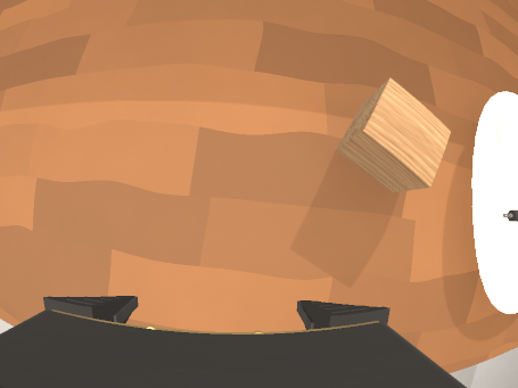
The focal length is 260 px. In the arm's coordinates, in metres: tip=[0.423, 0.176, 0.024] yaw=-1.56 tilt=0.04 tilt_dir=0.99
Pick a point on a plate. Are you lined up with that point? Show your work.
Plate: at (510, 191)
Where the gripper would land: (221, 289)
Gap right in the image ~ 0.254 m
Gap up in the image ~ 0.062 m
Image right, in the arm's axes = (cos(yaw), sin(yaw)) = (cos(-1.56), sin(-1.56)) = (0.011, -1.000)
Image up, in the arm's axes = (-sin(yaw), cos(yaw)) = (1.000, 0.011)
Move = gap right * image right + gap up * image up = 0.254 * (0.011, -1.000) + 0.062 * (1.000, 0.011) = (0.065, -0.253) m
Target = tip + move = (0.423, 0.176) + (0.065, -0.253) = (0.488, -0.077) m
Distance to move = sqrt(0.065**2 + (-0.253)**2) = 0.261 m
Lined up (within 0.02 m)? 0.261 >= 0.02, so no
